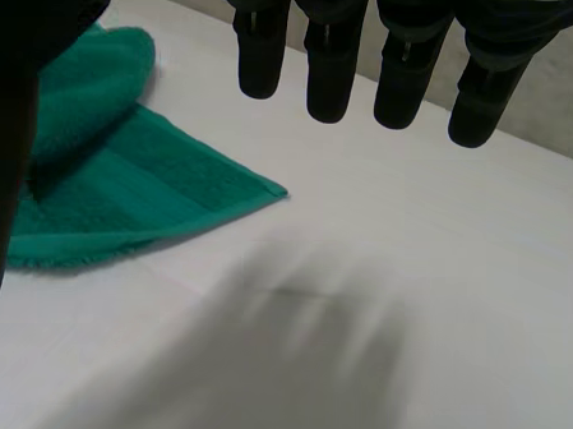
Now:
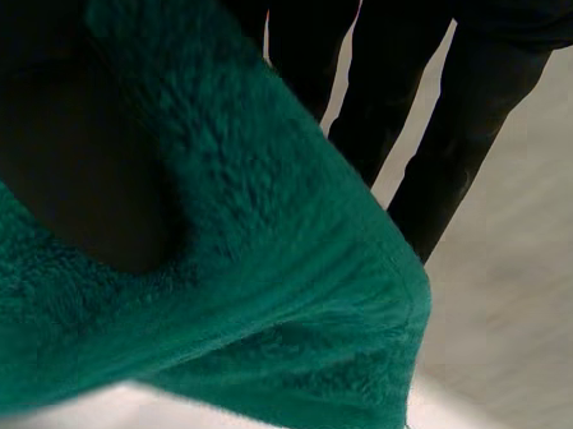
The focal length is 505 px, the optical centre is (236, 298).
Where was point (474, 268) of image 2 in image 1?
out of view
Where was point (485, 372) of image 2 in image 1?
out of view
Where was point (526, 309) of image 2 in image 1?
out of view
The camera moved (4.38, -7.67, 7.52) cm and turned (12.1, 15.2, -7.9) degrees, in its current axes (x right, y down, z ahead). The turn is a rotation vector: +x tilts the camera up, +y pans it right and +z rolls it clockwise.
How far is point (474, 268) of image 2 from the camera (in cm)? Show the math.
In image 1: out of view, so can't triangulate
Depth by eye: about 55.4 cm
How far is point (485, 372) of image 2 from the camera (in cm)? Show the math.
In image 1: out of view, so can't triangulate
Depth by eye: about 57.5 cm
